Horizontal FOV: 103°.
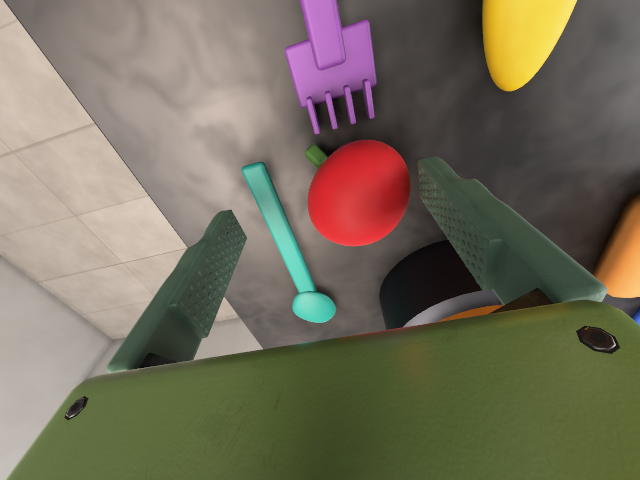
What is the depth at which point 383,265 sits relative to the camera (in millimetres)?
212

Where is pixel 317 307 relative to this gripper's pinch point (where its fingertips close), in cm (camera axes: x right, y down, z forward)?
(-0.4, 8.1, 8.3)

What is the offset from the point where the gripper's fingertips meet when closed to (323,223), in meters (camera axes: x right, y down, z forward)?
(0.000, 0.012, -0.012)

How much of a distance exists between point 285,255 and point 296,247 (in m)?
0.012

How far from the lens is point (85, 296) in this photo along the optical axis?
1.595m

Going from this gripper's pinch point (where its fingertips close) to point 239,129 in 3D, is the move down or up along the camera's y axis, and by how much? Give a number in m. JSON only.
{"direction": "up", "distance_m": 0.044}

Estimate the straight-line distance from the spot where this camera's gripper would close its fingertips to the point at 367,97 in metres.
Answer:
0.058

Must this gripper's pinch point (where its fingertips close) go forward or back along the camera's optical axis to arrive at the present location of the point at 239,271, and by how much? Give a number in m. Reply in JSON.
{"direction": "forward", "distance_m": 0.072}

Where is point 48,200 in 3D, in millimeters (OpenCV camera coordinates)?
(-1273, -185, 1191)

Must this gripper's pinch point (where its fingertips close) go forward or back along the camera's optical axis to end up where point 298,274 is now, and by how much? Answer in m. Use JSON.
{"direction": "forward", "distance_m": 0.066}

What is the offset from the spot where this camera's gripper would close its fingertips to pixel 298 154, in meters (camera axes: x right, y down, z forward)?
(-0.015, -0.032, 0.013)

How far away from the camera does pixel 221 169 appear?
0.536ft

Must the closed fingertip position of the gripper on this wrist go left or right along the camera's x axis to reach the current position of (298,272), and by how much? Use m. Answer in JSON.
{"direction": "left", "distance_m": 0.020}

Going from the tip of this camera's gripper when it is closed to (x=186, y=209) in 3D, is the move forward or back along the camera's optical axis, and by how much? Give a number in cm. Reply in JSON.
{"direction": "forward", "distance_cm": 3.6}

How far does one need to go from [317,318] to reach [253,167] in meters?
0.148

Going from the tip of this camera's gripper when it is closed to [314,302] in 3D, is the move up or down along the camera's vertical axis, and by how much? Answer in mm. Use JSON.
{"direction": "down", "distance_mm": 76}

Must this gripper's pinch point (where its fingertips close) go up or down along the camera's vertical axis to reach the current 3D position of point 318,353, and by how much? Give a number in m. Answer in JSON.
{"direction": "down", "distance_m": 0.042}

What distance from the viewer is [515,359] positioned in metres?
0.038

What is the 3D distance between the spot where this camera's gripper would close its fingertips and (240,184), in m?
0.063
